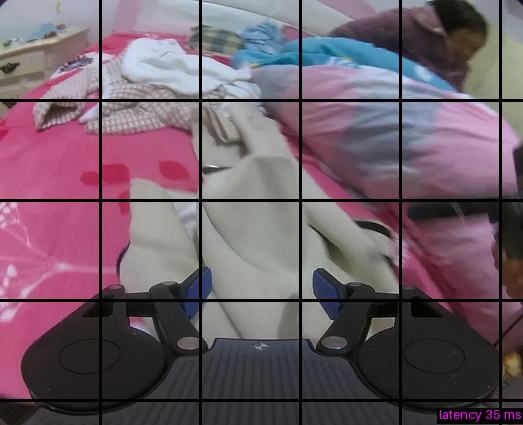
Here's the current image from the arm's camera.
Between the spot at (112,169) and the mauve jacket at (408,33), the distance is 77.1 cm.
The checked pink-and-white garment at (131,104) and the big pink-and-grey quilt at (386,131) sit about 44.2 cm from each other.
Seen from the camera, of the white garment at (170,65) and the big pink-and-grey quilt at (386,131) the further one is the white garment.
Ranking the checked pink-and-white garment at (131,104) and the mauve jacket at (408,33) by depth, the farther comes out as the mauve jacket.
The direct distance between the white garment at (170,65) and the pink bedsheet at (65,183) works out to 33.0 cm.
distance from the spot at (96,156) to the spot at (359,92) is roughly 41.8 cm
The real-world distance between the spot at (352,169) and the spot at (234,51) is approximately 71.4 cm.
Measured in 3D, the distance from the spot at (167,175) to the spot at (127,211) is 8.3 cm.
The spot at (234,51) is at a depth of 77.6 cm.
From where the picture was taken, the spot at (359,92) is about 33.7 cm away.
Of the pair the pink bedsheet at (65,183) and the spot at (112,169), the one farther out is the spot at (112,169).
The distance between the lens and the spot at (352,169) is 39.7 cm.
